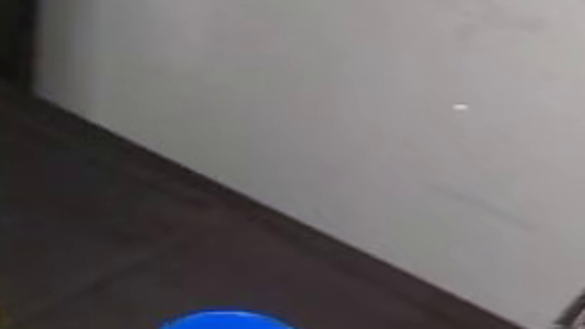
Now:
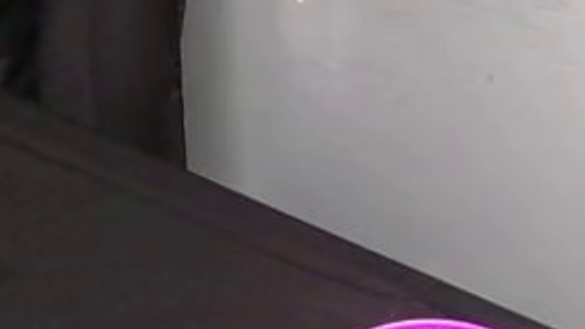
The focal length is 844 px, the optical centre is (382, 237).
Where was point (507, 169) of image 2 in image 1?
[339, 139]
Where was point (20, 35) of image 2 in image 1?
out of view
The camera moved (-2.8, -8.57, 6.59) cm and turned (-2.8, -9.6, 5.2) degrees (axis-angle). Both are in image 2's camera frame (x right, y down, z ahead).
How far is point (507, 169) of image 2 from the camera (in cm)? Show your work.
In image 1: (339, 139)
Lens distortion: small
Corrected for the turn = (339, 139) rotated by (2.8, 9.6, -5.2) degrees = (470, 94)
Disparity in y = 94 - 169 = -75 px
Pixels from centre = 94 - 237 = -143 px
Depth = (focal length * move down - pixels from centre * move ahead) / disparity = (844 * (-8.57) - (-143) * 6.59) / (-75) = (-7233.08 - (-942.37)) / (-75) = -6290.71 / (-75) = 83.9 cm
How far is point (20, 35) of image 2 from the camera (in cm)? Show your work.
In image 1: out of view, so can't triangulate
Depth by eye ≈ 87.2 cm
